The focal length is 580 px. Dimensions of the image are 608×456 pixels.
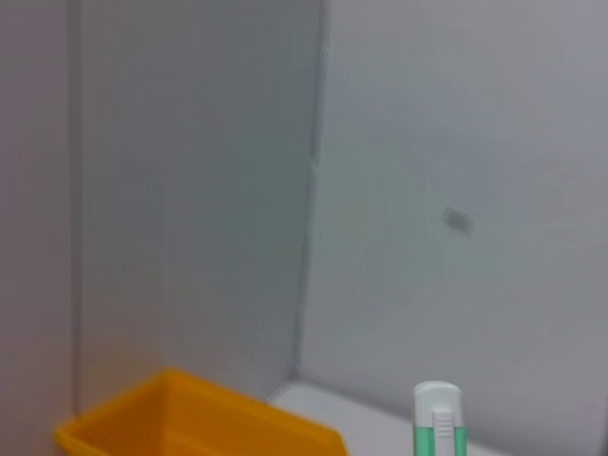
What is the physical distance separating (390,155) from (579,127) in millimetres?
170

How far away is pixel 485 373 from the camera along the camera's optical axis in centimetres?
59.0

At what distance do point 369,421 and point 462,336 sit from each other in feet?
0.439

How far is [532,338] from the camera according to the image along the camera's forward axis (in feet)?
1.846

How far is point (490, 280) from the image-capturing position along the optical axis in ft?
1.869

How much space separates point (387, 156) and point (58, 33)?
0.347 metres

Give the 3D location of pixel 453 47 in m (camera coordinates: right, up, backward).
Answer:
(0.143, 0.168, -0.536)

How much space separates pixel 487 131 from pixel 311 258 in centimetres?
23.3

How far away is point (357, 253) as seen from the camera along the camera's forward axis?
2.062 feet

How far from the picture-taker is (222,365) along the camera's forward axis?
54.1cm

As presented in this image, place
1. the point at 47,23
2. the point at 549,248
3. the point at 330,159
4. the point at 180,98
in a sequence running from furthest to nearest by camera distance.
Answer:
1. the point at 330,159
2. the point at 549,248
3. the point at 180,98
4. the point at 47,23

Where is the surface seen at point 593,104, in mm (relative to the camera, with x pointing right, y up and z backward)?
(250, 107, -496)

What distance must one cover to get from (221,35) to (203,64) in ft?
0.097

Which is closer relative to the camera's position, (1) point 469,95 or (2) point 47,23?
(2) point 47,23

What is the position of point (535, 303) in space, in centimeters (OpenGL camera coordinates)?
(22.5, -6.9, -55.5)

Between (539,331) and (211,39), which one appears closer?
(211,39)

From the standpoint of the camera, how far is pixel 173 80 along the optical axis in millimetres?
411

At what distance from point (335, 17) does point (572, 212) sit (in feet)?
0.950

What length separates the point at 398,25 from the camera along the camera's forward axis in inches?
21.77

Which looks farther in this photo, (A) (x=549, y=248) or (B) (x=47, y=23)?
(A) (x=549, y=248)

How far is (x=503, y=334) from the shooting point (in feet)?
1.883

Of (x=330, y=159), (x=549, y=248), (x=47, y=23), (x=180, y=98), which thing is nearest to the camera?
(x=47, y=23)

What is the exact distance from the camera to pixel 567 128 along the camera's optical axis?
0.509 metres
